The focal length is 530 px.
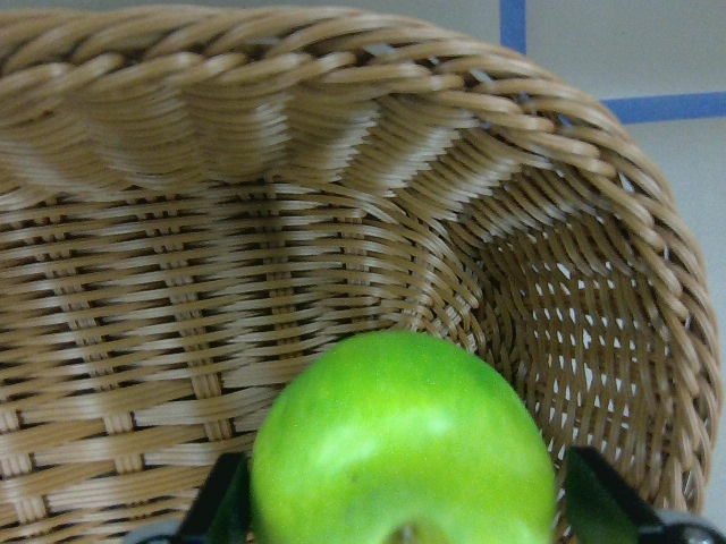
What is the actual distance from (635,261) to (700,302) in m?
0.022

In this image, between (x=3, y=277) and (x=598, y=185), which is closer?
(x=598, y=185)

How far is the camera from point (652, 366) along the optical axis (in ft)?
0.550

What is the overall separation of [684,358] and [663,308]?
1.7cm

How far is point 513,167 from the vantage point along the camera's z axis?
150 mm

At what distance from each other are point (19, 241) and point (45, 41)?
8.4 cm

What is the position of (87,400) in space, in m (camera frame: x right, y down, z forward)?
(-0.092, 0.043, 0.175)

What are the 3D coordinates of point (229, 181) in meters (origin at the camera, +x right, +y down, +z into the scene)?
(-0.044, -0.029, 0.171)

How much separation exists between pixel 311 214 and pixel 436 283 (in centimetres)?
5.3

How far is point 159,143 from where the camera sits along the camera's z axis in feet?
0.457

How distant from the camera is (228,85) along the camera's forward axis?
0.380 feet

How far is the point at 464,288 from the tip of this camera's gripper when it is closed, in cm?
7.0

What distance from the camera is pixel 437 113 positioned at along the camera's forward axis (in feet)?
0.434

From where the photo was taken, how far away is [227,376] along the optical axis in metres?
0.185

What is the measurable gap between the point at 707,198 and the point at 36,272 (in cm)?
25.8

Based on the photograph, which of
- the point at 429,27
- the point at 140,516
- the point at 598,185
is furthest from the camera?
the point at 140,516

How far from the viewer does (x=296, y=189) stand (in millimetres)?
179

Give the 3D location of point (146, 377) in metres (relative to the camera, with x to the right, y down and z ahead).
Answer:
(-0.074, 0.036, 0.180)

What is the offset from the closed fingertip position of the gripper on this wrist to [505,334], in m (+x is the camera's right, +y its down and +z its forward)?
(0.044, -0.033, 0.049)

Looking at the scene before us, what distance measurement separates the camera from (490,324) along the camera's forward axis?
0.207m

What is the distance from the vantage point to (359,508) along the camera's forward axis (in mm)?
127

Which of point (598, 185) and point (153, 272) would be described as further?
point (153, 272)

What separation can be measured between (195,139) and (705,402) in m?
0.169

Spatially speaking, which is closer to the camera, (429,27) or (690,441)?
(429,27)

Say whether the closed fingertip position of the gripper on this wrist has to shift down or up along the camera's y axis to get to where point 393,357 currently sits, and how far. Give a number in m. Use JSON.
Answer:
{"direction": "up", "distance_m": 0.034}

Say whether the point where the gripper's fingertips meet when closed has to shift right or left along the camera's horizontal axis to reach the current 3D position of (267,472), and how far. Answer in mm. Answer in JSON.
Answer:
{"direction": "left", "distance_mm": 37}

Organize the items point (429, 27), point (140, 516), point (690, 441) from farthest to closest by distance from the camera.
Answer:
point (140, 516) → point (690, 441) → point (429, 27)
